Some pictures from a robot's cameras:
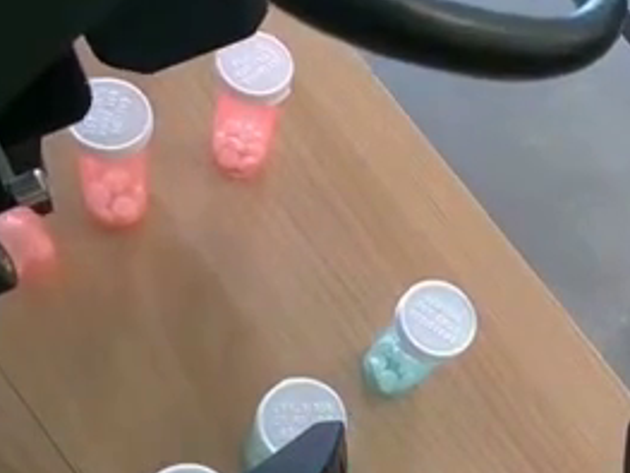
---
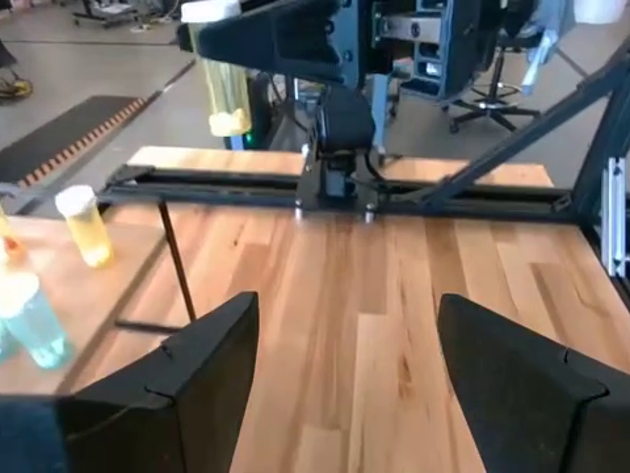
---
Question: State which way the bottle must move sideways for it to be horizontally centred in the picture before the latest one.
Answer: left

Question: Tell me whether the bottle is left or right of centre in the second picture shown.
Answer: left

